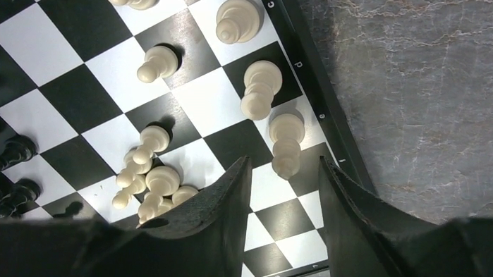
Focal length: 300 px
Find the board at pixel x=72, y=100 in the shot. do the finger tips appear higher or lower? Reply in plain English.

The finger tips are lower in the shot.

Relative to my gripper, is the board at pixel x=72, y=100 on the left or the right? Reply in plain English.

Left, that's it.

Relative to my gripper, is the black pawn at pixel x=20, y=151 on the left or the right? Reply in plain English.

Left, that's it.

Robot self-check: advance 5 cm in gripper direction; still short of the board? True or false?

false

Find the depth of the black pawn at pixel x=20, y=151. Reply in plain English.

The depth is 17.2 cm.

